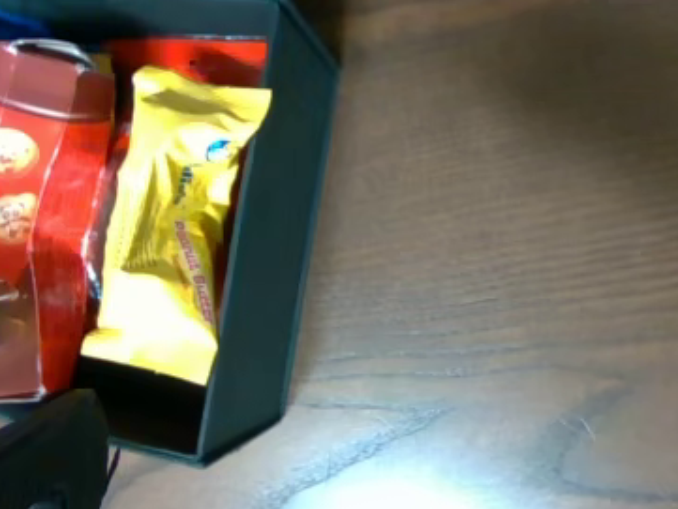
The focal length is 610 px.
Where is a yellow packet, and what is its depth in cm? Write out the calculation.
Pixel: (198, 121)
Opposite edges: (144, 366), (202, 85)
Apparent size = √((202 − 144)² + (366 − 85)²) = 287 px
Physical size ≈ 11.3 cm
Depth = focal length × physical size / apparent size = 610 × 11.3 / 287 = 24.0 cm
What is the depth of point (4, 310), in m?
0.234
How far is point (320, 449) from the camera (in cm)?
29.4
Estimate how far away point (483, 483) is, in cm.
27.8
